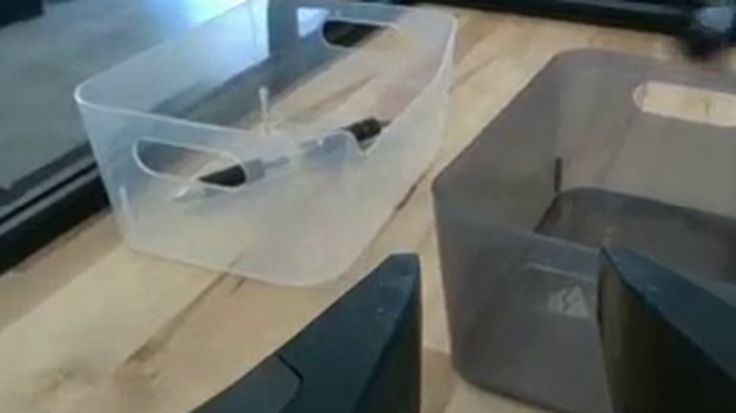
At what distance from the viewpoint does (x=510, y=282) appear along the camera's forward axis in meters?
0.294

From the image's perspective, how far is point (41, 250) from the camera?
41.4cm

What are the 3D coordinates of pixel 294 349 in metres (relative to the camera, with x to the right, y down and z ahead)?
(-0.007, 0.013, 0.077)

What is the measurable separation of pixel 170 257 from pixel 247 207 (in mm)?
60

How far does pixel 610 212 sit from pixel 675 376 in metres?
0.368

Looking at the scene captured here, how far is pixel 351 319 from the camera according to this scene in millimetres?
84

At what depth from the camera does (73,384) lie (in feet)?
1.075

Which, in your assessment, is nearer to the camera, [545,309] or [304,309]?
[545,309]

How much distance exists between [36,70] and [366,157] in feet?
9.039

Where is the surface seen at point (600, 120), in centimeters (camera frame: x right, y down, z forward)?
(12.9, -4.7, 43.4)

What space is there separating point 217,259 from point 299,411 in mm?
332

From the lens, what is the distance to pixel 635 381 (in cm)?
9.0

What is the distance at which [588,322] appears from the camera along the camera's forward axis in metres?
0.284

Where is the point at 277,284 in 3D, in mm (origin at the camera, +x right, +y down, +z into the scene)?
(-41, 36, 384)

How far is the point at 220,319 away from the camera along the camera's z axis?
1.187ft

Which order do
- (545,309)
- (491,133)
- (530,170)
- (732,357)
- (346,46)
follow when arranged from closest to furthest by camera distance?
(732,357), (545,309), (491,133), (530,170), (346,46)

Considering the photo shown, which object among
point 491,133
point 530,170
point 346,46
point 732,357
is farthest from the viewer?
point 346,46

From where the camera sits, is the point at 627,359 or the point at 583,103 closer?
the point at 627,359

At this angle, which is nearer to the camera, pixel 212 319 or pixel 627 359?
pixel 627 359

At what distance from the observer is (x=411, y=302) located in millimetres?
90

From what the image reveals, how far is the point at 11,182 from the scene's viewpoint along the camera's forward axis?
213.7 centimetres

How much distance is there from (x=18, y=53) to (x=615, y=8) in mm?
2757

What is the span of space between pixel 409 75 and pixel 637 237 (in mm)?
188
